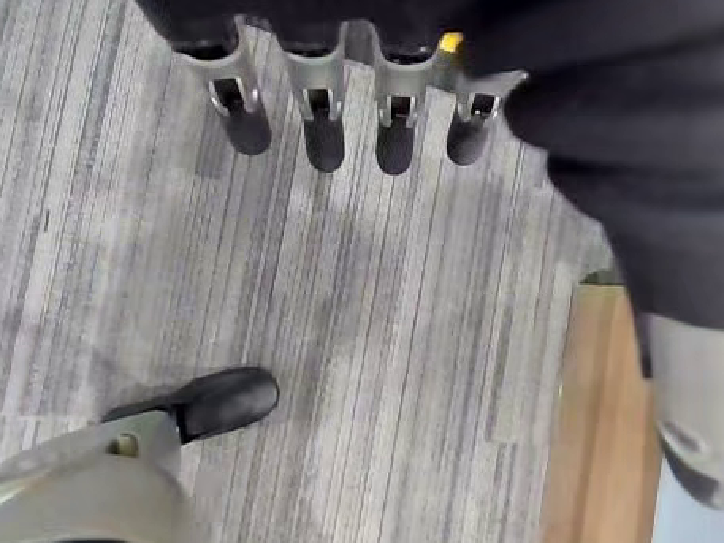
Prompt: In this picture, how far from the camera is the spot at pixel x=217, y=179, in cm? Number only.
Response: 59.5

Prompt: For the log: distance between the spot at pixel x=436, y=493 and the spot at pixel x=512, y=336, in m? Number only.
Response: 0.235

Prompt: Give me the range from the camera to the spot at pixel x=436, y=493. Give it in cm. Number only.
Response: 65.4

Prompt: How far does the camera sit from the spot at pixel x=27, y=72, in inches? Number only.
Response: 22.1

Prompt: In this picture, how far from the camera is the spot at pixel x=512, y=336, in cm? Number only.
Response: 66.0

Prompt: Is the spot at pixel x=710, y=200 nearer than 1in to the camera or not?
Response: no

